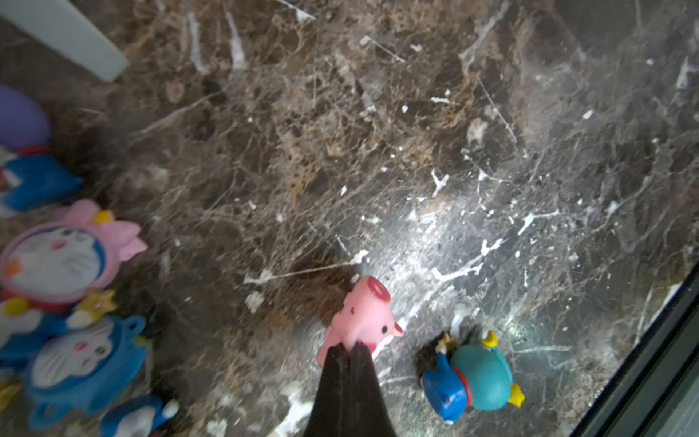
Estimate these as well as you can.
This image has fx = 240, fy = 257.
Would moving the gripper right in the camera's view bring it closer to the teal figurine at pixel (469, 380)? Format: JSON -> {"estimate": "yes"}
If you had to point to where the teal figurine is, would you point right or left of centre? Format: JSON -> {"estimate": "right"}
